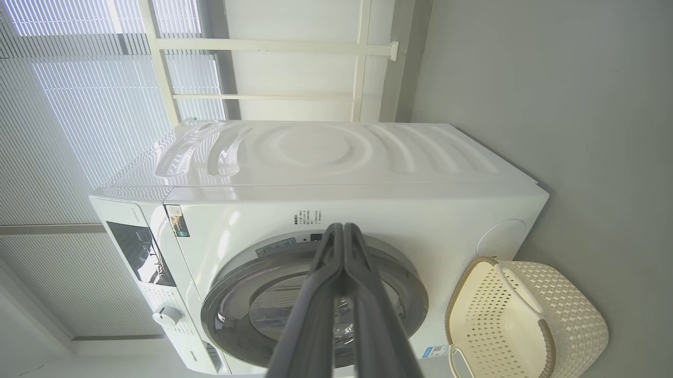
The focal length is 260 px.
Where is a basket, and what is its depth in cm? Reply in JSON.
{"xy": [527, 327], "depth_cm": 57.5}
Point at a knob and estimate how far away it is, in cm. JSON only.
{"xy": [166, 315], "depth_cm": 59.9}
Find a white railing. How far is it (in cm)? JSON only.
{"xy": [358, 49], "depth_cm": 116.0}
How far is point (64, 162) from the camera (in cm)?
142.5
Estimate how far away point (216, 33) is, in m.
1.148
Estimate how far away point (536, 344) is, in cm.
55.0
